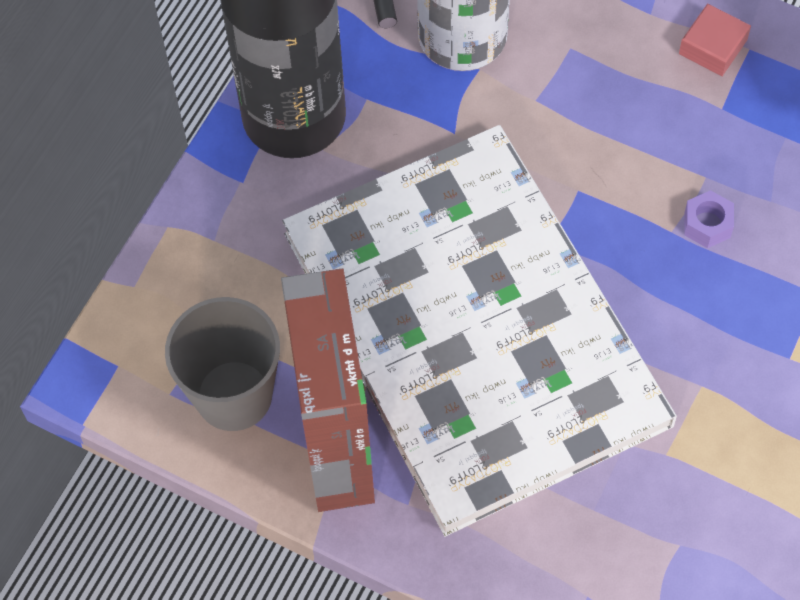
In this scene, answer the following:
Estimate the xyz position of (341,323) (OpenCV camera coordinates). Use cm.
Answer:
(-3.4, 1.4, 109.6)

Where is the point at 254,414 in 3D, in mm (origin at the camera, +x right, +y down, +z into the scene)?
(-95, 75, 1228)

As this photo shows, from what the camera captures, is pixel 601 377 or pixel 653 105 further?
pixel 653 105

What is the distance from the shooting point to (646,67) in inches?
53.92

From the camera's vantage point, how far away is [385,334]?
4.124ft

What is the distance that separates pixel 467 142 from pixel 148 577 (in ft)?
3.392

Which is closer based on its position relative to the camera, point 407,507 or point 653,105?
point 407,507

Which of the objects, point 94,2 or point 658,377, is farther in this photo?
point 94,2

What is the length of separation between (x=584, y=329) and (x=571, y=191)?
0.119 meters

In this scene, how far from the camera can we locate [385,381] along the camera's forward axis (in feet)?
4.075

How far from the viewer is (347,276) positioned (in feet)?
4.189

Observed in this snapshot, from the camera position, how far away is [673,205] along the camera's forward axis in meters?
1.319

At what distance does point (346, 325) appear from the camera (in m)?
1.095

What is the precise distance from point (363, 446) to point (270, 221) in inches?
9.68

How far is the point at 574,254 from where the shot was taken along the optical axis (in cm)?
128.1

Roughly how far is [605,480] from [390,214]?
23.7 cm

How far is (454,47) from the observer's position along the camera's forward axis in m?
1.340
